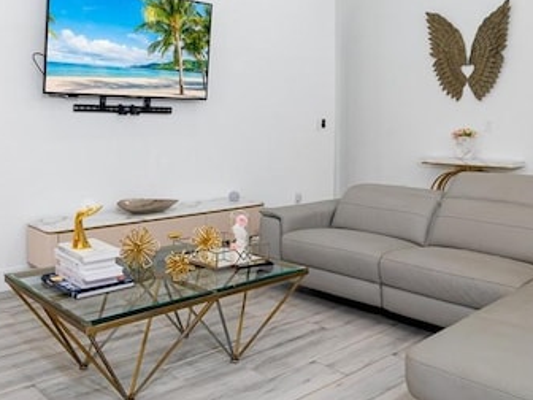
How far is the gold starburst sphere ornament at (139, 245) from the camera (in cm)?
271.1
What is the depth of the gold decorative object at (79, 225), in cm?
259.8
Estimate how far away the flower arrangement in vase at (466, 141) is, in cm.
565.2
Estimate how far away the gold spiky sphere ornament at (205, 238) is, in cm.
288.9
